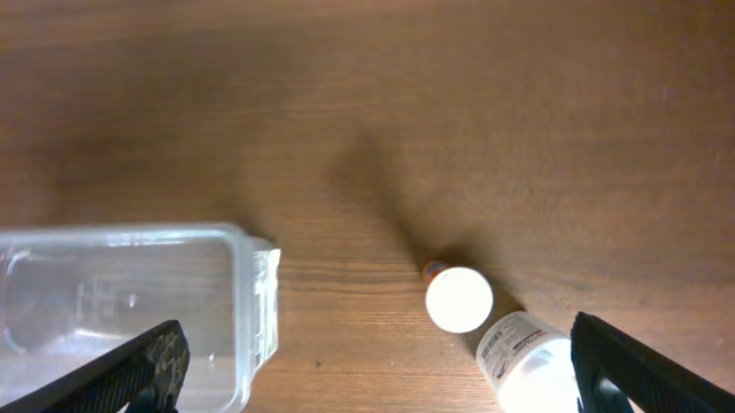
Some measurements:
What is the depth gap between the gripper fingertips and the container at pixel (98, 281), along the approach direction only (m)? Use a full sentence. Measured along the approach axis, the fingertips are short of the container at pixel (98, 281) by 0.233m.
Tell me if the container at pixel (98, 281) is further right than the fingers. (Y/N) N
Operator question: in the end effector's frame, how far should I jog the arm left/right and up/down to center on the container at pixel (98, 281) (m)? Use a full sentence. The alignment correction needed for the container at pixel (98, 281) in the gripper frame is 0.270m left and 0.154m down.
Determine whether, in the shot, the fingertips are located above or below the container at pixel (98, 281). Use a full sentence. The fingertips appear below the container at pixel (98, 281) in the shot.
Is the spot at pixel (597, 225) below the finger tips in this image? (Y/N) N.
